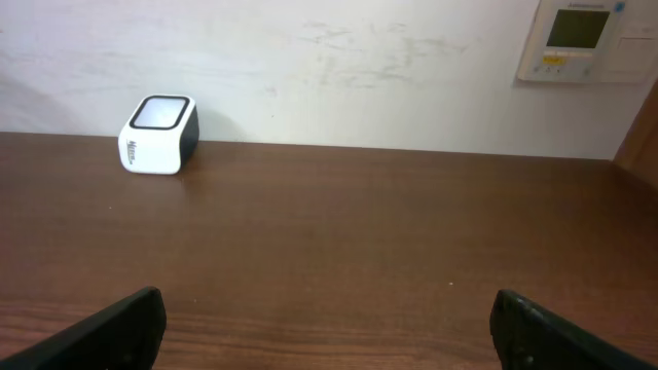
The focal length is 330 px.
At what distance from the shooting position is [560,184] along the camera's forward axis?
550 millimetres

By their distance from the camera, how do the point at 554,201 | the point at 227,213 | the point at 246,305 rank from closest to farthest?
the point at 246,305
the point at 227,213
the point at 554,201

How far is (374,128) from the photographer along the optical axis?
0.613 meters

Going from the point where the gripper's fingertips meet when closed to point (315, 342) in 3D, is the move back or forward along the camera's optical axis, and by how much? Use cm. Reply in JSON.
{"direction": "forward", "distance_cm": 17.8}

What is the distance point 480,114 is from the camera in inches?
23.47

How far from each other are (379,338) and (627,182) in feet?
1.895

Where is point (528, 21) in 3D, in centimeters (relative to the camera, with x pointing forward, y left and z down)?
(52.2, -32.0, -25.7)

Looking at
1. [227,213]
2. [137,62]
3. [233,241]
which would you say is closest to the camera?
[233,241]

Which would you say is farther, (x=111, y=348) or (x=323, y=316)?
(x=323, y=316)

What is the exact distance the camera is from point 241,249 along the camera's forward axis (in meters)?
0.367

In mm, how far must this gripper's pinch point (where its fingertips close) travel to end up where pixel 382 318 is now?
226

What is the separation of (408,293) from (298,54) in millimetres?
412

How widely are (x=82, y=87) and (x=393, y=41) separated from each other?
1.772 ft

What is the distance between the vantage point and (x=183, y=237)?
14.87 inches

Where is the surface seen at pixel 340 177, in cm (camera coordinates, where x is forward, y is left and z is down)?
(52.7, -2.3, -1.0)

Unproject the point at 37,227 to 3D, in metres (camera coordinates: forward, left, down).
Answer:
(0.378, 0.330, 0.050)

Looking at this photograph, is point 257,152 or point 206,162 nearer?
point 206,162

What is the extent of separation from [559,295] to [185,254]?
387mm

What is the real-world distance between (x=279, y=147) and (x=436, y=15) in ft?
1.114

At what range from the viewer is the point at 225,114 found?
60.1 cm

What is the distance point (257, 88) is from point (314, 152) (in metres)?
0.148

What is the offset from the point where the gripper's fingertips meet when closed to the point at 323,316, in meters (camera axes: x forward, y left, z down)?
(0.200, 0.002, 0.083)

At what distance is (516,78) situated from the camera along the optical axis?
0.565 m

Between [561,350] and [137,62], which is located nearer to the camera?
[561,350]

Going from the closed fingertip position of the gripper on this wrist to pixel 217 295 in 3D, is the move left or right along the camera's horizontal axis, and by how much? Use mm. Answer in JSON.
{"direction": "left", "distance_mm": 100}

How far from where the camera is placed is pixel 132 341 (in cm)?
8.0

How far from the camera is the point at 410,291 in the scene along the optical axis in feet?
1.071
